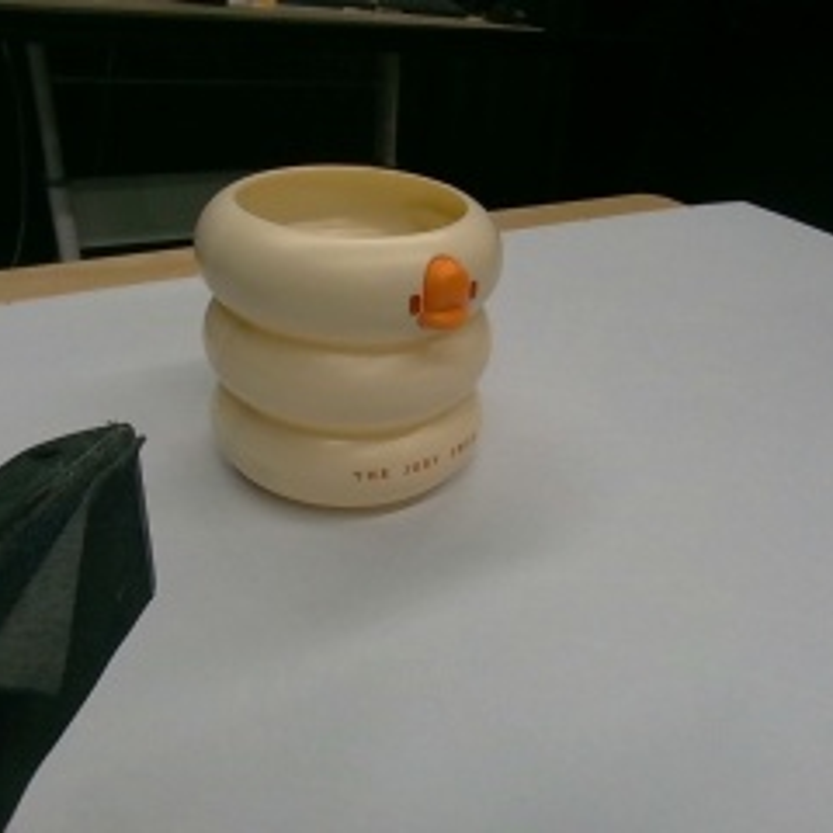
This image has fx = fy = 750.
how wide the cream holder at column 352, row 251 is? Approximately 0.094 metres.
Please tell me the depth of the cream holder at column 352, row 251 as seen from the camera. Around 0.218 metres.
